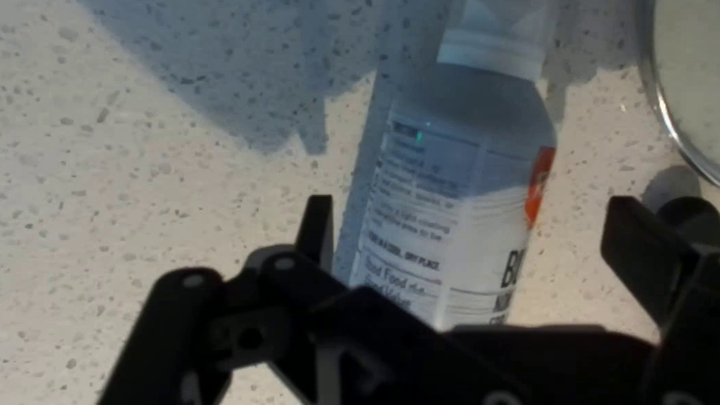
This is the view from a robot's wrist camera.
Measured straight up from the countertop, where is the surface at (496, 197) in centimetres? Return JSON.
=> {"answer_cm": 5.8}
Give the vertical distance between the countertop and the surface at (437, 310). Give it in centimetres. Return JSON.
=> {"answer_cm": 5.7}
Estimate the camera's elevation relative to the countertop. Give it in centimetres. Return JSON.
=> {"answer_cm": 19.2}
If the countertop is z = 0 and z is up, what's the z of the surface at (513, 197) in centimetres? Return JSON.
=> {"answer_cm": 5.7}
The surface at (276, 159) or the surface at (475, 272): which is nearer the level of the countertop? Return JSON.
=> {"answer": "surface at (276, 159)"}
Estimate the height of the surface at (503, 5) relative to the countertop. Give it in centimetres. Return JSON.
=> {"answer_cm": 3.2}
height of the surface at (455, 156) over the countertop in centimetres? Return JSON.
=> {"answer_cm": 5.5}
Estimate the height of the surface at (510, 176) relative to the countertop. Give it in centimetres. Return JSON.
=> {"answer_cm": 5.8}
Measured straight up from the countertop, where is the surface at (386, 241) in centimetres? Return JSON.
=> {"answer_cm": 4.6}
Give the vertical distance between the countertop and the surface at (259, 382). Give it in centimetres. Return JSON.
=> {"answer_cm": 0.0}
